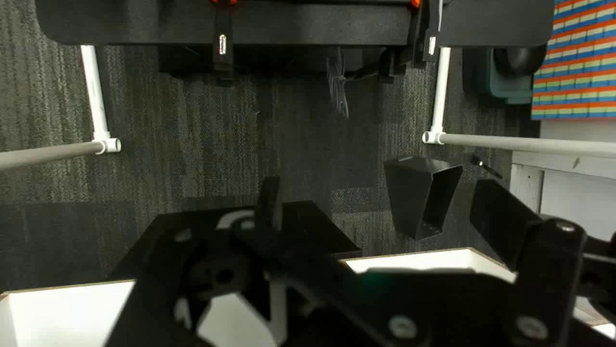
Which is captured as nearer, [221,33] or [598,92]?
[221,33]

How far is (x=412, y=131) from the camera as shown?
1307 mm

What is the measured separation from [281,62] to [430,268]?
2.416ft

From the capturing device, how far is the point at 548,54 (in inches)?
44.80

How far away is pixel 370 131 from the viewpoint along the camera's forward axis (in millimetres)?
1274

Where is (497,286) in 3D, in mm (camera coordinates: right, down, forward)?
(48, 28, 89)

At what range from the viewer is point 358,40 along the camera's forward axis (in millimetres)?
510

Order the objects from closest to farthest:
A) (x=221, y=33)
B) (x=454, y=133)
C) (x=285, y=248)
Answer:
1. (x=285, y=248)
2. (x=221, y=33)
3. (x=454, y=133)

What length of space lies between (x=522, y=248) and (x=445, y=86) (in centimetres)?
126.5

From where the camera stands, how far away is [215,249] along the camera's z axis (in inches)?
4.33

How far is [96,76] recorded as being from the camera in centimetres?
104.3

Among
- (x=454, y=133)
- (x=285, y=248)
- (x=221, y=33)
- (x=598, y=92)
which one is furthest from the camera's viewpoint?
(x=454, y=133)

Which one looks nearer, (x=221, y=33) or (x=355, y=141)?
(x=221, y=33)

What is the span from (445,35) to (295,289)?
1.758 ft

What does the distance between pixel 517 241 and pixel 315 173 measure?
113.1 centimetres

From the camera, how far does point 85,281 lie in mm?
1157

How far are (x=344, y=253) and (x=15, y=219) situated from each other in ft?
3.373

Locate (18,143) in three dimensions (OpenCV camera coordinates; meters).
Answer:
(-0.863, -0.094, 1.049)

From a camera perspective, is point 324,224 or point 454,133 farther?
point 454,133

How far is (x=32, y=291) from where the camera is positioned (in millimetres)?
625

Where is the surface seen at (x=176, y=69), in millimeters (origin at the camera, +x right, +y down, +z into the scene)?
(-377, -299, 1004)

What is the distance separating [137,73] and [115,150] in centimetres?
24.6

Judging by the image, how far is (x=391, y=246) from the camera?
137.4cm
